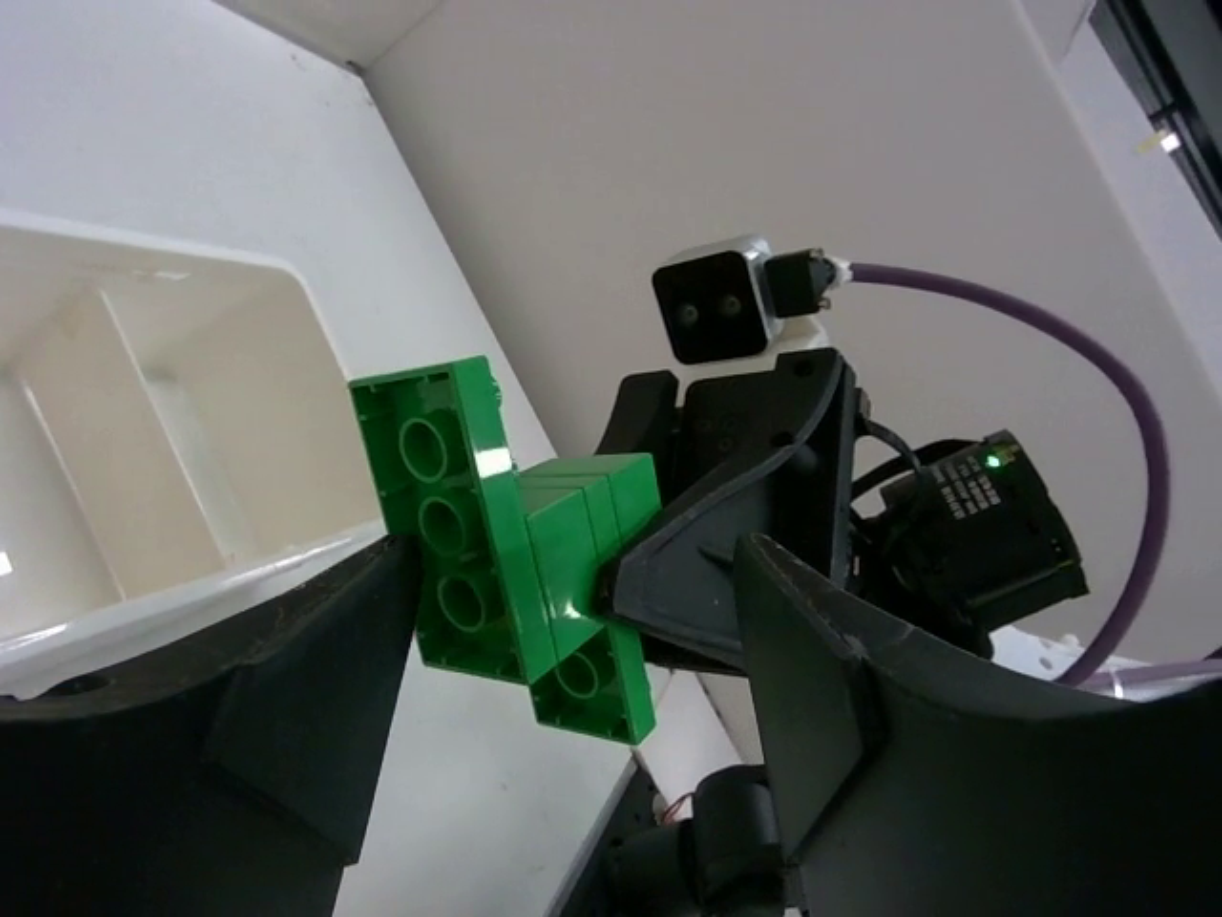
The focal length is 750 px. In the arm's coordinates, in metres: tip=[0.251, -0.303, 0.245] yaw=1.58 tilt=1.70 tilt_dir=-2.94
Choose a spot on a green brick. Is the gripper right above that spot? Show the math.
Green brick: at (443, 469)
Going straight down, the gripper lands at: (555, 566)
Gap right in the image ≈ -0.029 m
Gap up in the image ≈ 0.004 m
Image right, in the arm's axes = (cos(yaw), sin(yaw)) = (cos(1.58), sin(1.58)) = (-0.009, 1.000)
Image up, in the arm's axes = (-sin(yaw), cos(yaw)) = (-1.000, -0.009)
Move = gap right × image right + gap up × image up = -0.029 × (-0.009, 1.000) + 0.004 × (-1.000, -0.009) = (-0.004, -0.029) m
New position = tip + move = (0.251, -0.303) + (-0.004, -0.029) = (0.247, -0.332) m
Distance to move = √((-0.004)² + (-0.029)²) = 0.029 m
Lined up (within 0.02 m)? 0.029 ≥ 0.02, so no
